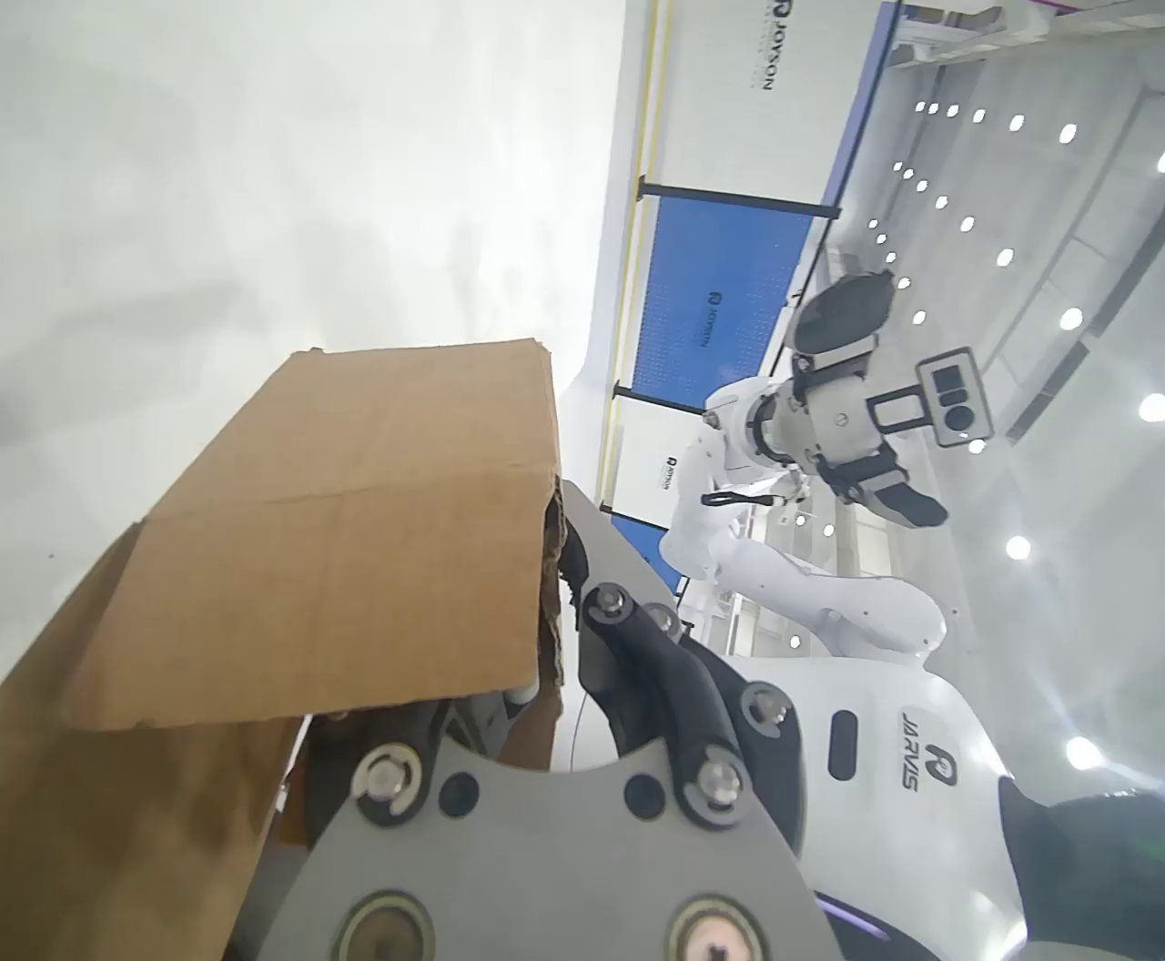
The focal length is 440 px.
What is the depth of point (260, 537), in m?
0.076
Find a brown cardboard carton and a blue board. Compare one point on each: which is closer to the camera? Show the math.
Brown cardboard carton: pixel (349, 549), depth ≈ 7.4 cm
Blue board: pixel (722, 261), depth ≈ 277.0 cm
Depths: 7.4 < 277.0
Answer: brown cardboard carton
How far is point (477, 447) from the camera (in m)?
0.089
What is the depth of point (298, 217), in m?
0.209
